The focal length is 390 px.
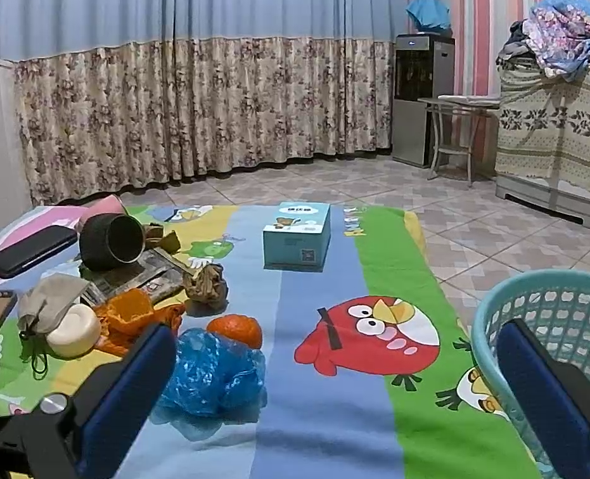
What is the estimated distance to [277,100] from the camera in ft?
8.783

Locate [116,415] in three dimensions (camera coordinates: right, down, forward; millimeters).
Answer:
(-41, 41, 76)

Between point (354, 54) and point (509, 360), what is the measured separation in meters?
3.068

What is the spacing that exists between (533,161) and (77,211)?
2113 mm

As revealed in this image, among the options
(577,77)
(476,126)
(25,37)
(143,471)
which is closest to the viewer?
(143,471)

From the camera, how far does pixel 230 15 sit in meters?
2.276

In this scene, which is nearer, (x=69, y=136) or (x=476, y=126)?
(x=69, y=136)

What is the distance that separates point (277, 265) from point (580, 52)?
6.367ft

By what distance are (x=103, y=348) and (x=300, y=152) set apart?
2707 millimetres

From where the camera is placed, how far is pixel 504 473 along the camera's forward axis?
187mm

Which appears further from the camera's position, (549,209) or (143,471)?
(549,209)

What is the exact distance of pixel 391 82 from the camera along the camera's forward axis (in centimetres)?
295.8

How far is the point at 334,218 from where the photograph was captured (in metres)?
0.601

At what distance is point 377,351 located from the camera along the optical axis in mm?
325

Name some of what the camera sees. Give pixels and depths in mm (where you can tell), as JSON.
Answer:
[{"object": "orange", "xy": [237, 331]}, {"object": "crumpled blue plastic bag", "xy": [213, 372], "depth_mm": 250}, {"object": "teal basket", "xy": [587, 343], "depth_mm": 370}]

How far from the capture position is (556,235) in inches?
62.97

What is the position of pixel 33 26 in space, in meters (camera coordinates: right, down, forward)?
(-1.601, -1.195, 1.676)

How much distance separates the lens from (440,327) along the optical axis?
1.135ft
